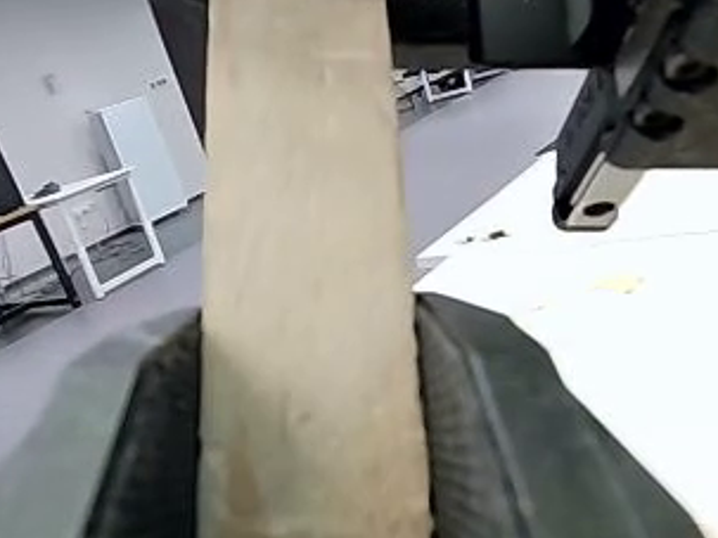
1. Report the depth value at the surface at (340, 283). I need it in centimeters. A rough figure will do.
The surface at (340, 283) sits about 9cm away.
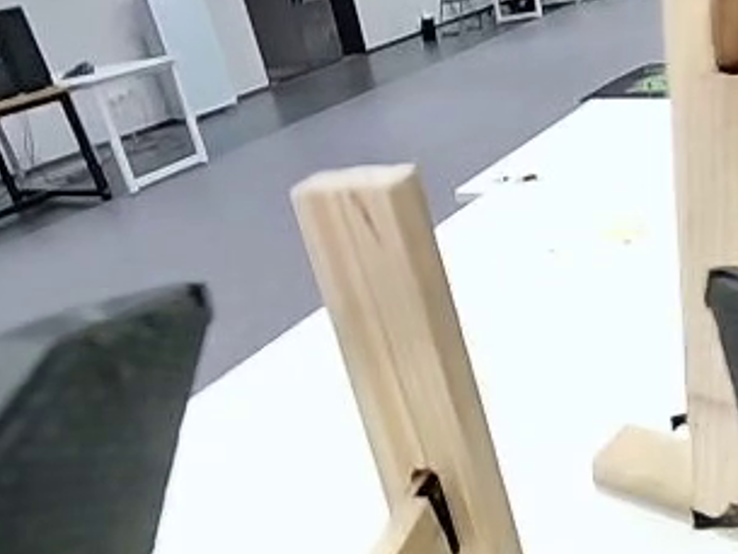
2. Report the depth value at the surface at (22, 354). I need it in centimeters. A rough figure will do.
The surface at (22, 354) sits about 7cm away.
